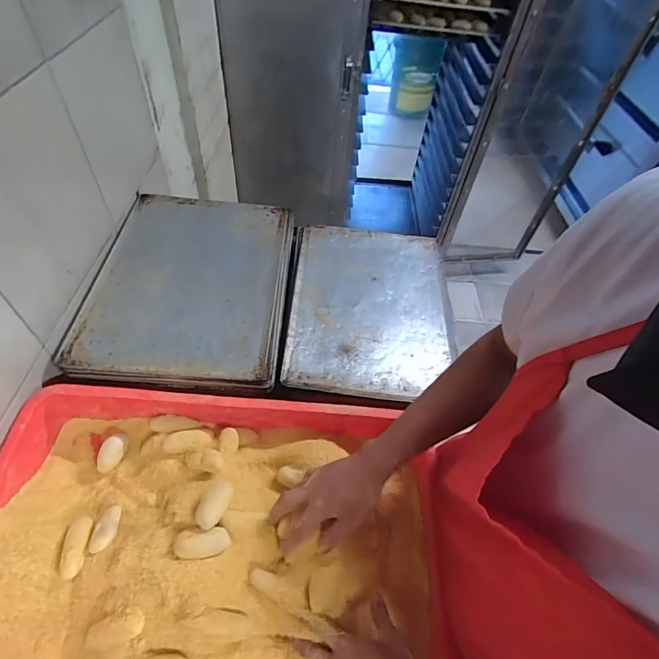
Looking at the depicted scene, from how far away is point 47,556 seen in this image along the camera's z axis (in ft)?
1.64

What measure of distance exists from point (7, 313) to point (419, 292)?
0.71 m

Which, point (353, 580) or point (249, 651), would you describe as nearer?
point (249, 651)

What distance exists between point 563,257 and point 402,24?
1.33 metres

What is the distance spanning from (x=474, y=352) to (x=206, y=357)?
0.42m

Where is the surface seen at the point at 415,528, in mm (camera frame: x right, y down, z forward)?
(119, 278, 553)

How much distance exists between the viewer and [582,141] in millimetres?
1601

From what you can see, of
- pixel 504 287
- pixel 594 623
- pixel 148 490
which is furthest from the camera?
pixel 504 287

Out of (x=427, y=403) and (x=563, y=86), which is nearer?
(x=427, y=403)

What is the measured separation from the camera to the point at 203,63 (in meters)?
1.17

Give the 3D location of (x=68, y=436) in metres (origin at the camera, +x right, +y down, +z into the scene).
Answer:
(-0.421, 0.172, 0.639)

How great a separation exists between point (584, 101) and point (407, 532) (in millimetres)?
1735

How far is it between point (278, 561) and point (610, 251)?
0.49 m

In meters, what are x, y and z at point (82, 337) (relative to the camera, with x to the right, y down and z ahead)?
(-0.410, 0.013, 0.658)

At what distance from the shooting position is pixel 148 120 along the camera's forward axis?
906mm

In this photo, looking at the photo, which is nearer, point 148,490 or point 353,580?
point 353,580

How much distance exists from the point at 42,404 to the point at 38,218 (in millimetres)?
281

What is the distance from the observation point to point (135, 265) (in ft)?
2.48

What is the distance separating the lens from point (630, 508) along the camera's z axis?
199 mm

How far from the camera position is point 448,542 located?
0.46 metres

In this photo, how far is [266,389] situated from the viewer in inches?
25.71

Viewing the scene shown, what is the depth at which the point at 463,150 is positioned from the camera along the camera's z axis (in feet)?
5.29

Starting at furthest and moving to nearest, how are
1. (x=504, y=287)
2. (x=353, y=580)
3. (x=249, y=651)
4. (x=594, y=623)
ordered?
(x=504, y=287) > (x=353, y=580) > (x=249, y=651) > (x=594, y=623)
